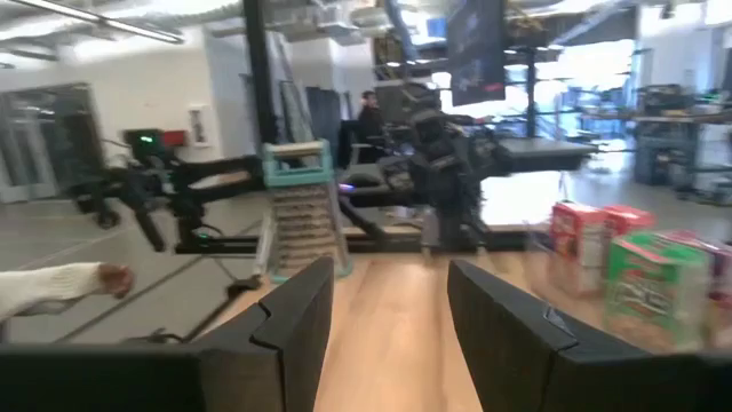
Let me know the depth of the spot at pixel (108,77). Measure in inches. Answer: 203.5 in
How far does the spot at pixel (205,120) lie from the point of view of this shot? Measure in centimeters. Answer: 536.3 cm
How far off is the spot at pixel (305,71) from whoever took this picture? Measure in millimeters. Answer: 4774 mm
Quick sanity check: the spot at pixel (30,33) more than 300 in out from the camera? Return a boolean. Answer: false
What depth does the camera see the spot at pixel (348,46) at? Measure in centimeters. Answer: 472.5 cm
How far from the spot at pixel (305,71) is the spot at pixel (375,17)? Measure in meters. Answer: 1.101 m
